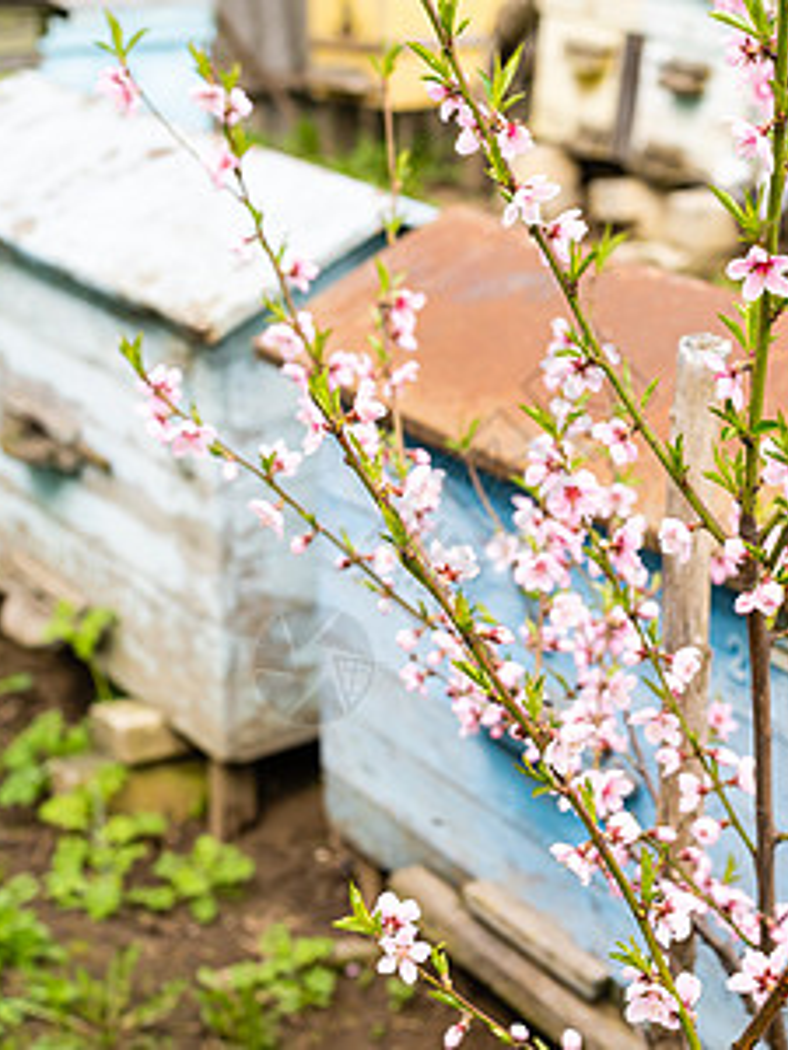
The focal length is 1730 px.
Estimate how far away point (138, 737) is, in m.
4.975
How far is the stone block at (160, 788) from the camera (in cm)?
517.2
